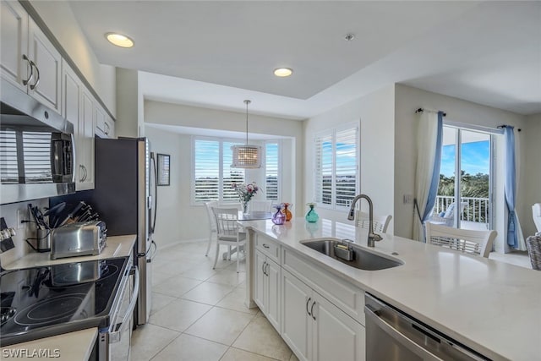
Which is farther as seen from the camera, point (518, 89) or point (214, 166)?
point (214, 166)

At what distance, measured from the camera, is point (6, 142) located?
34.5 inches

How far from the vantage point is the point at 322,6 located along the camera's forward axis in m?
1.40

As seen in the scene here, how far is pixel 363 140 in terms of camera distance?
159 inches

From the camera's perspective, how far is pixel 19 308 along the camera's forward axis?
0.99 m

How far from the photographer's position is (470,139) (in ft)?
16.6

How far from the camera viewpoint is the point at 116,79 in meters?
2.88

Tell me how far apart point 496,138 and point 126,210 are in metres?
6.78

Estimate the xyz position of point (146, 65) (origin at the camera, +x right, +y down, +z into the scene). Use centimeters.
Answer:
(-113, -104, 215)

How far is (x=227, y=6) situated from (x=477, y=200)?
641 cm

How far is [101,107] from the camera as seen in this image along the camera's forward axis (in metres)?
2.29

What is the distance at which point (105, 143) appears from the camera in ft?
7.12

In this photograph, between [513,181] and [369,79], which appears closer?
[369,79]

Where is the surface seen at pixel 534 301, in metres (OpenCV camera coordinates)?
(1.08, 0.49, 0.97)

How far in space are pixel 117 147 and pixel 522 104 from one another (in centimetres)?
661

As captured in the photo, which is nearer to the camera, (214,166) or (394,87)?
(394,87)

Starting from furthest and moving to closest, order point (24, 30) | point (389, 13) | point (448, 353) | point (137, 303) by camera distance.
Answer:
point (137, 303) > point (389, 13) > point (24, 30) > point (448, 353)

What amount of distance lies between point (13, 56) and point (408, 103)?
4.14 meters

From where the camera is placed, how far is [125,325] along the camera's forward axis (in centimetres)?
121

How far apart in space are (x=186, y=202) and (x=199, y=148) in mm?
1268

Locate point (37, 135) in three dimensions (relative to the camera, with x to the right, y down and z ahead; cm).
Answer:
(-101, -19, 103)

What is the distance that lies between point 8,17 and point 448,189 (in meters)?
6.25

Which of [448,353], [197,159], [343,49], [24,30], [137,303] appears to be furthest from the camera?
[197,159]
